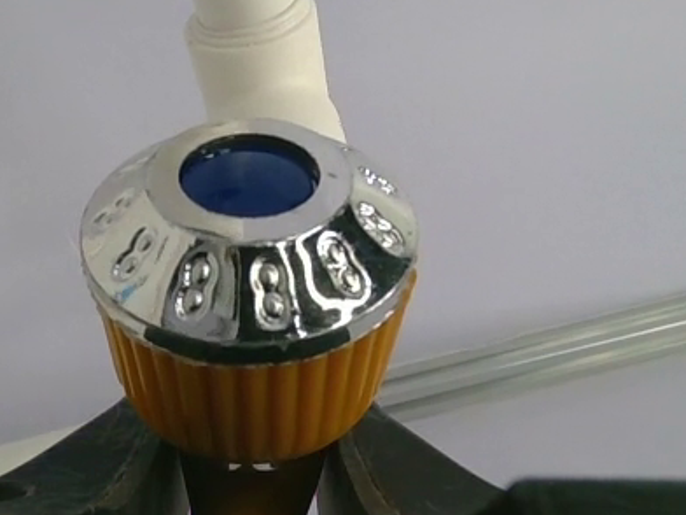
Input: How far are point (126, 419) and point (601, 388) from each other in centimeters? Write numbers in words.
Output: fifty-one centimetres
Input: Does point (126, 419) appear deeper in the image than point (601, 388)? True or false?
Output: false
Input: Which is further into the scene, point (616, 310) or point (158, 363)?
Output: point (616, 310)
